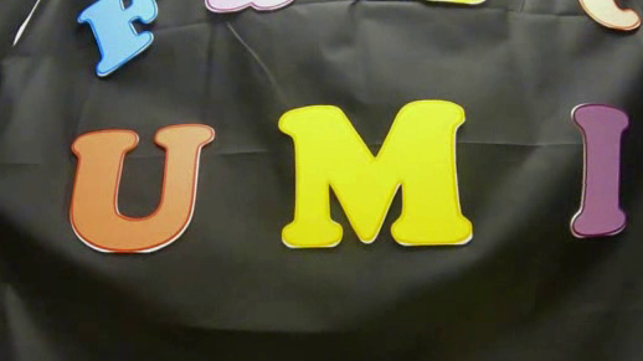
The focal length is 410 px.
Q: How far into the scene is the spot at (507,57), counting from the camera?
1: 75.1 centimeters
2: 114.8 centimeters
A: 1: 75.1 centimeters
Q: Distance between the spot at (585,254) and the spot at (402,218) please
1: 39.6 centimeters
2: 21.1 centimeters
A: 1: 39.6 centimeters
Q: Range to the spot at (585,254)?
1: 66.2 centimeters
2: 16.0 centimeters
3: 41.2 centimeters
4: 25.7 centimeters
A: 1: 66.2 centimeters
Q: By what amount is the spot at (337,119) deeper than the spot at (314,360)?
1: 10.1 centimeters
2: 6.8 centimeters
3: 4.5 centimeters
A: 1: 10.1 centimeters
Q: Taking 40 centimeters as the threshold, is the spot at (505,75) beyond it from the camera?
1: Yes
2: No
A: 1: Yes
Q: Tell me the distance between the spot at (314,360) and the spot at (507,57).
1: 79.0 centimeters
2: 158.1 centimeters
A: 1: 79.0 centimeters
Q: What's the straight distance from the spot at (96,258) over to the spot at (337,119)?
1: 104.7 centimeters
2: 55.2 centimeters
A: 2: 55.2 centimeters
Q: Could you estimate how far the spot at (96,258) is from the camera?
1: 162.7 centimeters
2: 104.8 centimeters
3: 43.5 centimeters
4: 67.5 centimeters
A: 4: 67.5 centimeters
